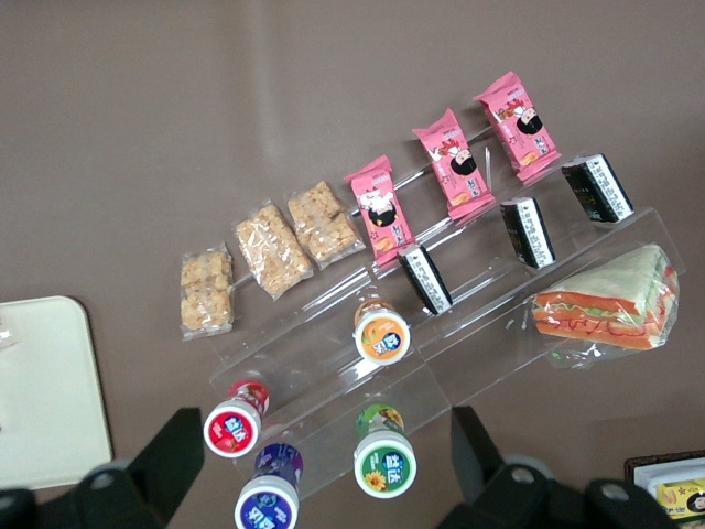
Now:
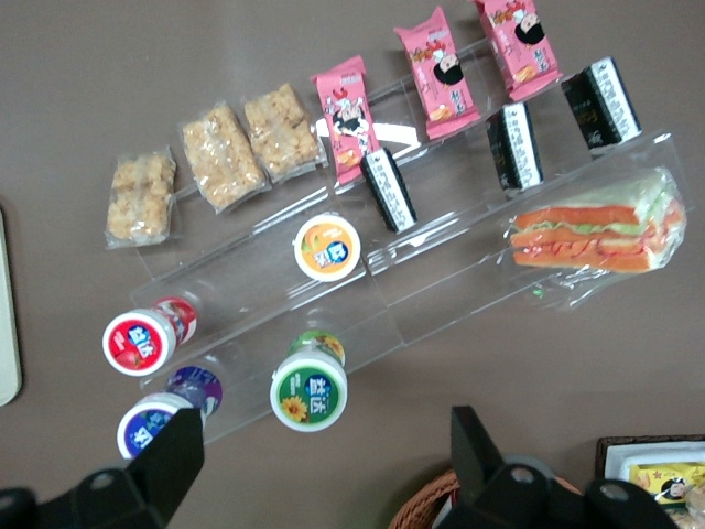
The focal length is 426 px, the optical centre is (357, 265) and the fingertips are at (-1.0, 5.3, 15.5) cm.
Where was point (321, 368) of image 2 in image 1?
[393, 446]
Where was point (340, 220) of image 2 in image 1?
[392, 315]
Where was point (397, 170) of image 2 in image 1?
[430, 260]
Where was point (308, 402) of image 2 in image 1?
[386, 475]
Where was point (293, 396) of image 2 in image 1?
[373, 470]
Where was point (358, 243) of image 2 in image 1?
[407, 331]
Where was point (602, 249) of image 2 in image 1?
[611, 330]
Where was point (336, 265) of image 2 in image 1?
[391, 351]
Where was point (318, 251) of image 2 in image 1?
[376, 342]
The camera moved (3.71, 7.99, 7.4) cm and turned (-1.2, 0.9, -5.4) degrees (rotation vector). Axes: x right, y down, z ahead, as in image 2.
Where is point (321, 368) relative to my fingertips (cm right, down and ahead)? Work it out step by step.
Same point in image 1: (393, 446)
Lens distortion: small
Corrected for the turn = (393, 446) rotated by (1.2, -0.9, 5.4) degrees = (369, 438)
Parallax in y = 438 - 368 = 70 px
Pixels from centre = 438 - 265 = 173 px
Depth = (focal length * move down - pixels from centre * move ahead) / parallax = (426 * 7.99 - 173 * 7.4) / 70 = (3403.74 - 1280.2) / 70 = 2123.54 / 70 = 30.3 cm
Right of the camera = (x - centre x) * depth / focal length = (321 - 357) * 30.3 / 426 = -2.6 cm
Down from the camera = (y - centre y) * depth / focal length = (368 - 265) * 30.3 / 426 = 7.3 cm
From the fingertips = (right, down, depth) - fingertips = (-2.6, 7.3, 30.3) - (-1.0, 5.3, 15.5) = (-1.6, 2.0, 14.8) cm
Between the fingers? no
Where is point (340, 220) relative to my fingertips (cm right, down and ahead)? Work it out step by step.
Same point in image 1: (392, 315)
Lens distortion: small
Corrected for the turn = (392, 315) rotated by (1.2, -0.9, 5.4) degrees = (381, 309)
Parallax in y = 309 - 220 = 89 px
Pixels from centre = 309 - 265 = 44 px
Depth = (focal length * move down - pixels from centre * move ahead) / parallax = (426 * 7.99 - 44 * 7.4) / 89 = (3403.74 - 325.6) / 89 = 3078.14 / 89 = 34.6 cm
Right of the camera = (x - centre x) * depth / focal length = (340 - 357) * 34.6 / 426 = -1.4 cm
Down from the camera = (y - centre y) * depth / focal length = (220 - 265) * 34.6 / 426 = -3.7 cm
From the fingertips = (right, down, depth) - fingertips = (-1.4, -3.7, 34.6) - (-1.0, 5.3, 15.5) = (-0.4, -9.0, 19.1) cm
Between the fingers? no
